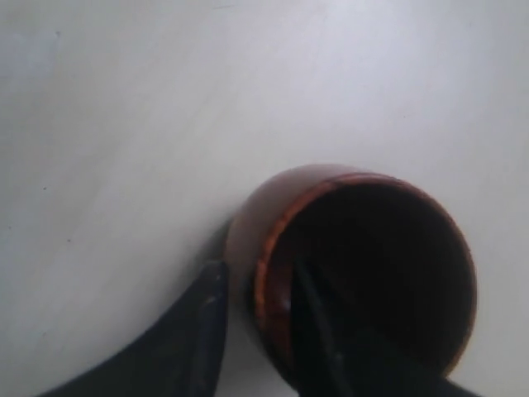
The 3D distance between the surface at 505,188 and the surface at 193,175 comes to 164 mm.
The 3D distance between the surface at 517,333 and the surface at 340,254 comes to 116 mm.
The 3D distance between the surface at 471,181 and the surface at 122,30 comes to 186 mm.
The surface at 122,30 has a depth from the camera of 181 mm.
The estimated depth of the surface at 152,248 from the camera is 175 mm.
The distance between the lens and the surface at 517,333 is 211 mm.
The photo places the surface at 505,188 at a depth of 218 mm.
